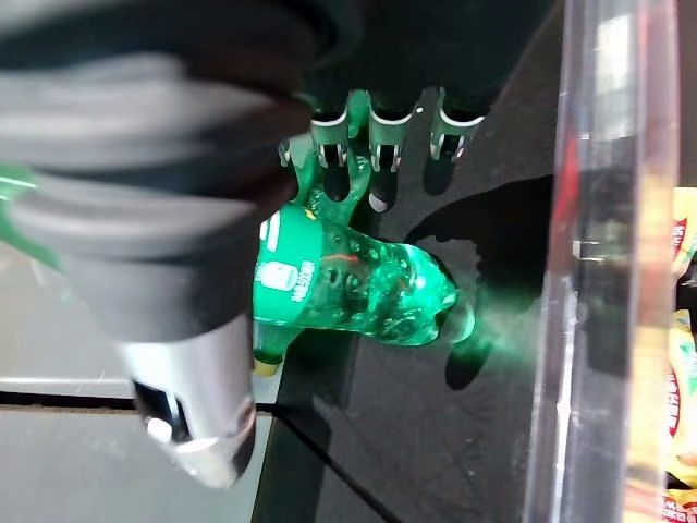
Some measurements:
The surface at (379, 400) — depth? Report lengths in cm. Round it. -> Approximately 32 cm
What's the z-distance of the surface at (455, 413) from the camera? Report lengths in cm. Round it. -> Approximately 26 cm
i need the depth for the surface at (244, 288)
Report lengths in cm. Round it. -> Approximately 7 cm
Say the depth of the surface at (410, 403). Report lengths in cm. Round it. -> Approximately 29 cm
What's the range from the camera to the surface at (384, 61)? Report lengths in cm. Round it. -> Approximately 8 cm
Is the surface at (127, 179) more in the foreground than the surface at (480, 85)? -> Yes
What is the direct line distance between the surface at (379, 400) and the surface at (244, 288)? Report lengths in cm. Round it. -> Approximately 28 cm
